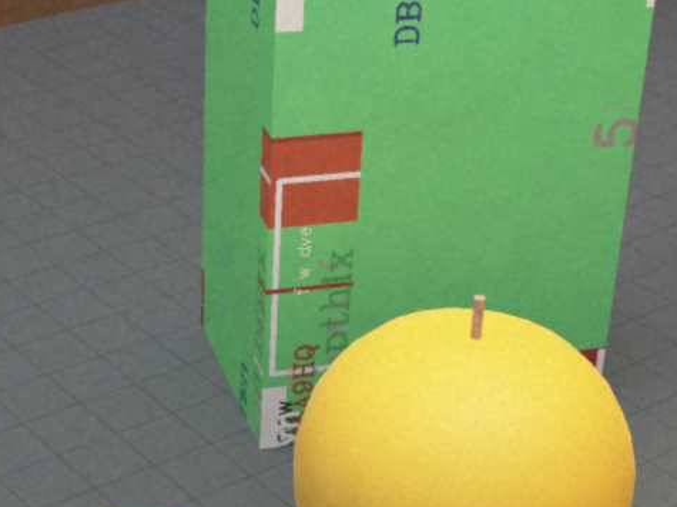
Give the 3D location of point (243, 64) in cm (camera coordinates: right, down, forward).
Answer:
(-2.5, -4.9, 45.4)

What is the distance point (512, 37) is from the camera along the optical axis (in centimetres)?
44.1

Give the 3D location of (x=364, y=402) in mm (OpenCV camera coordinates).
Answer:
(6, 33, 385)

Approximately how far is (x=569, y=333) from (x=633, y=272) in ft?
0.323

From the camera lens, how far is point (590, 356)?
49.6 centimetres

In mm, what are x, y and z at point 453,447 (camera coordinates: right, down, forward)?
(24, 41, 372)

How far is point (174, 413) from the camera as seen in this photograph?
19.33 inches

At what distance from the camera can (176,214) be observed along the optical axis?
602 mm

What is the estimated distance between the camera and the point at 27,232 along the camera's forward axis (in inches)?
23.00

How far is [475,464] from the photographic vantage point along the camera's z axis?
371 millimetres

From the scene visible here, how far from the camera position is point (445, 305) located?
47.3cm

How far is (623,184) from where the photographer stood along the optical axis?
472 mm

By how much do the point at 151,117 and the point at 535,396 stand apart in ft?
1.074

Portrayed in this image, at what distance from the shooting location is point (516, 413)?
37.7cm

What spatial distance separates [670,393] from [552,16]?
0.132m
